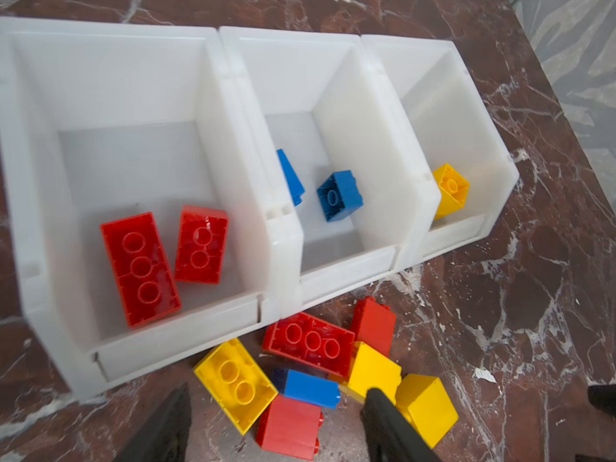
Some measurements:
What side-to-side motion aligns the claw with the red legos at (138, 268)?
Answer:
left by 8.6 centimeters
What forward advance puts the fingertips level with the red legos at (138, 268)?
Answer:
9.8 centimeters
